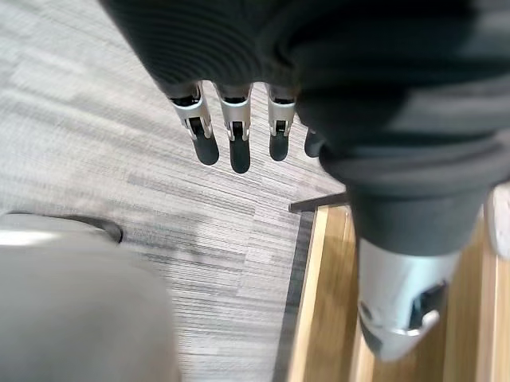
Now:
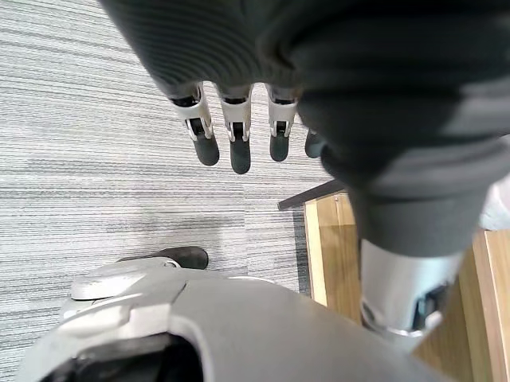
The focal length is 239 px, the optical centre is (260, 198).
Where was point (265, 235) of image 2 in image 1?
[270, 231]
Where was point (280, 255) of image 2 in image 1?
[279, 254]
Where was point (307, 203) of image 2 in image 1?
[318, 209]
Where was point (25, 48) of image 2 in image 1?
out of view
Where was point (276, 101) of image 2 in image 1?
on the gripper
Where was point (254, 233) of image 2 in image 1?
[261, 226]
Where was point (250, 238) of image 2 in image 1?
[256, 229]
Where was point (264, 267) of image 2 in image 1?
[261, 261]
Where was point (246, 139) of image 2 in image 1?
on the gripper
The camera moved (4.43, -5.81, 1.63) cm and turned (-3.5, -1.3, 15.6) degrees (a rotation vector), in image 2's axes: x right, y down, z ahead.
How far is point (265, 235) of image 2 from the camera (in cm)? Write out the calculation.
Same point in image 1: (270, 231)
Lens distortion: small
With the camera's turn undone = (270, 231) rotated by (3.5, 1.3, -15.6) degrees = (282, 212)
Shift in y = 212 − 235 = -23 px
Pixels from centre = 212 − 198 = 14 px
Depth = (focal length × move down − pixels from centre × move ahead) ÷ shift = (239 × (-5.81) − 14 × 1.63) ÷ (-23) = (-1388.59 − 22.82) ÷ (-23) = -1411.41 ÷ (-23) = 61.4 cm
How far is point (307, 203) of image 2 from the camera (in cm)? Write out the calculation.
Same point in image 1: (318, 209)
Lens distortion: small
With the camera's turn undone = (318, 209) rotated by (3.5, 1.3, -15.6) degrees = (323, 178)
Shift in y = 178 − 203 = -25 px
Pixels from centre = 178 − 198 = -20 px
Depth = (focal length × move down − pixels from centre × move ahead) ÷ shift = (239 × (-5.81) − (-20) × 1.63) ÷ (-25) = (-1388.59 − (-32.6)) ÷ (-25) = -1355.99 ÷ (-25) = 54.2 cm
